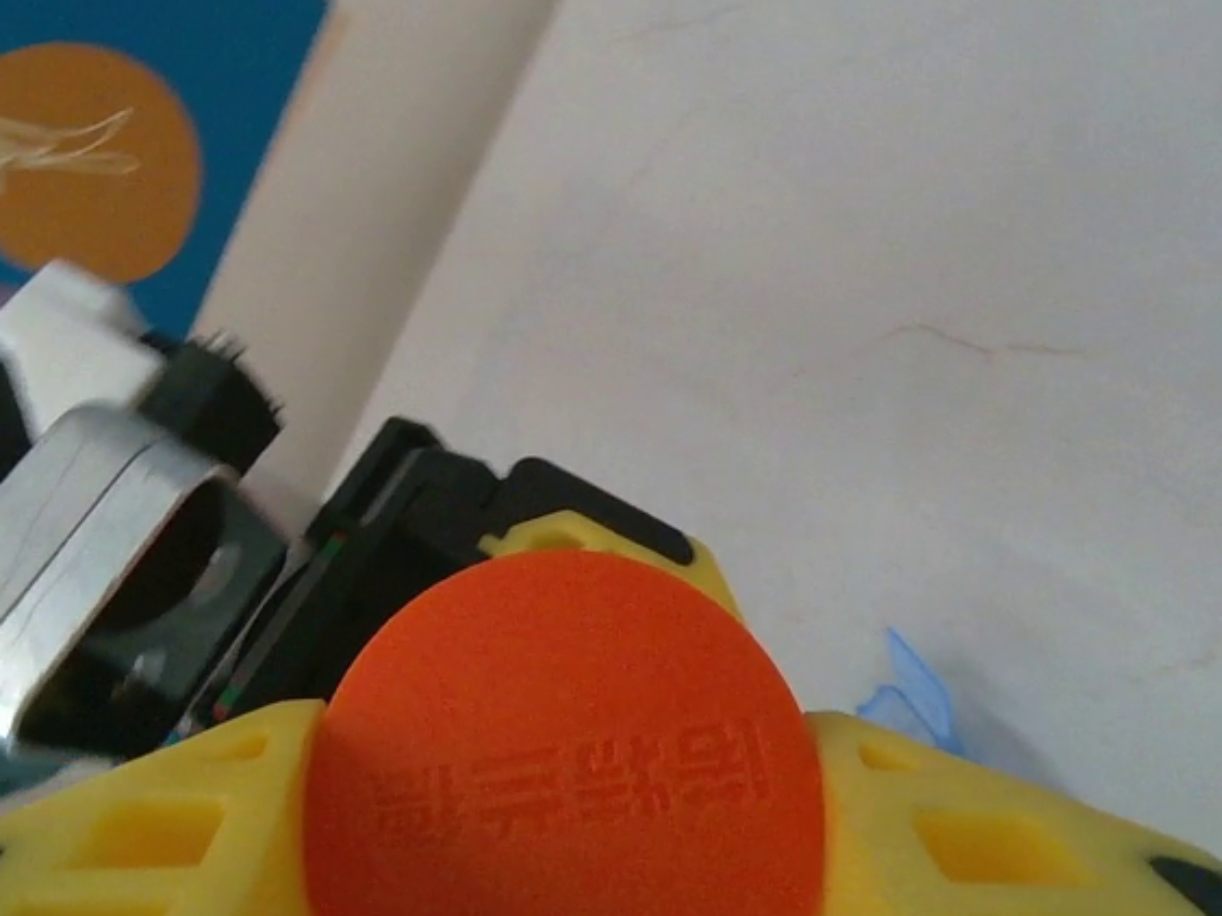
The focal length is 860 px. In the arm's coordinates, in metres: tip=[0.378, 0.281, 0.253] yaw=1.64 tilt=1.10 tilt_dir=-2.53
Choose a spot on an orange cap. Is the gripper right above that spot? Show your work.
Orange cap: pixel (565, 771)
Spot straight below the gripper: (570, 756)
Error right in the picture ≈ 0.012 m
Error up in the picture ≈ -0.002 m
Picture right, in the arm's axes = (cos(yaw), sin(yaw)) = (cos(1.64), sin(1.64)) = (-0.069, 0.998)
Picture up, in the arm's axes = (-sin(yaw), cos(yaw)) = (-0.998, -0.069)
Move = error right · picture right + error up · picture up = 0.012 · (-0.069, 0.998) + (-0.002) · (-0.998, -0.069) = (0.001, 0.012) m
Target = tip + move = (0.378, 0.281) + (0.001, 0.012) = (0.379, 0.293) m
Distance to move = √(0.001² + 0.012²) = 0.012 m
Lined up (within 0.02 m)? 0.012 < 0.02, so yes
